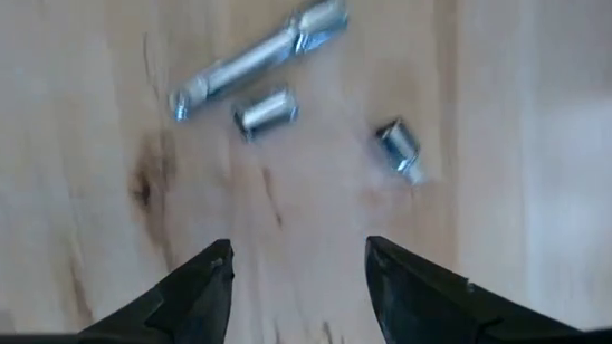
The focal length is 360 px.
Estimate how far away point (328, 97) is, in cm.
14.6
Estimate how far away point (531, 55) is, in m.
0.168
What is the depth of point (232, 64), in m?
0.130
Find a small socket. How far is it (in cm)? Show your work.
Position in the image: (260, 114)
Edge pixels: (237, 124), (294, 98)
Span in the image = sqrt((294 - 237)^2 + (124 - 98)^2) = 63 px
True span: about 2.5 cm
Distance = focal length * true span / span in the image = 360 * 2.5 / 63 = 14.3 cm
